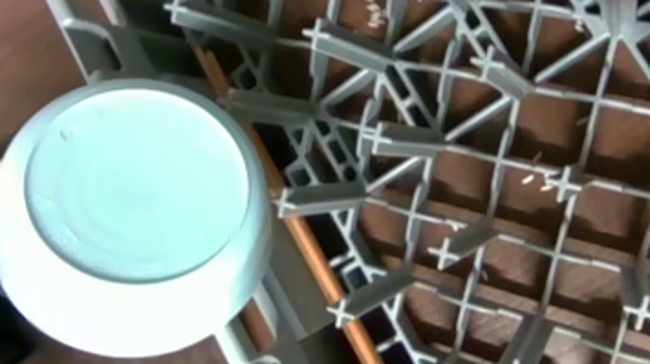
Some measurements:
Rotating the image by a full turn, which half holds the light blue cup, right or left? left
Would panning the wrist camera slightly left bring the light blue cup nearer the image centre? yes
